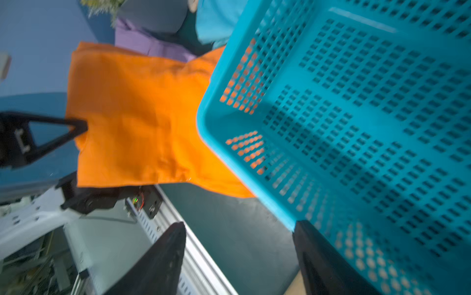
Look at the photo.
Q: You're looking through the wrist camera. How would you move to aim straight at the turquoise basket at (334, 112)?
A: 5 inches to the right / 1 inch up
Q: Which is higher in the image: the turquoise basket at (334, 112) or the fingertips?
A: the turquoise basket at (334, 112)
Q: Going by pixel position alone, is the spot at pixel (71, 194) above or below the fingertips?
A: above
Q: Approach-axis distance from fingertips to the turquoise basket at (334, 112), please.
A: about 6 inches
